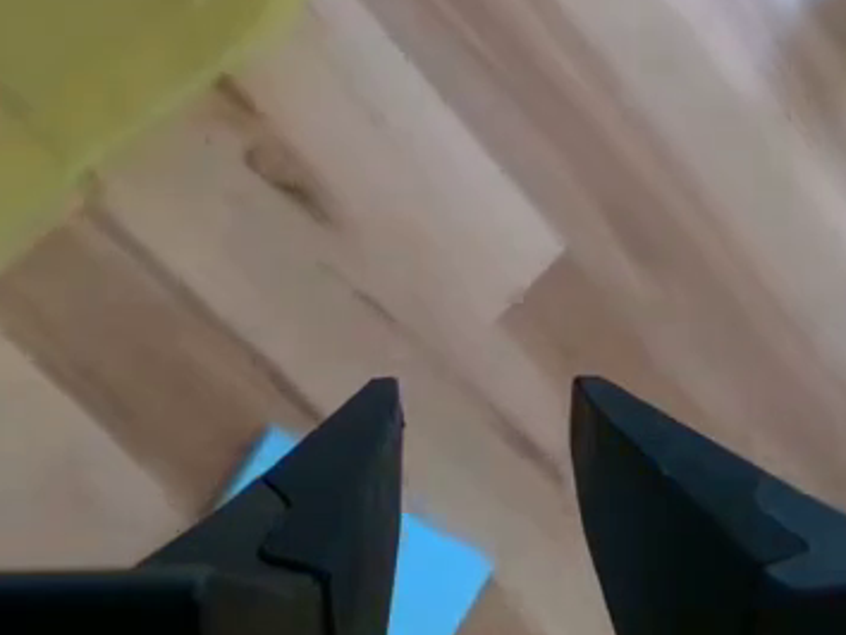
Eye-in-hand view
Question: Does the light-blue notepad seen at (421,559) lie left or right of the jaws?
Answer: left

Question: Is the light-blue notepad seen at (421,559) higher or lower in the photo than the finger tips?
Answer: lower

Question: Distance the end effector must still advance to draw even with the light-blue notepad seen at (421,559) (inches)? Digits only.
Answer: 3.2

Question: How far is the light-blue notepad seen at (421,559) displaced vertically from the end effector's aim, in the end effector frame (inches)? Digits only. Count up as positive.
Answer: -3.8

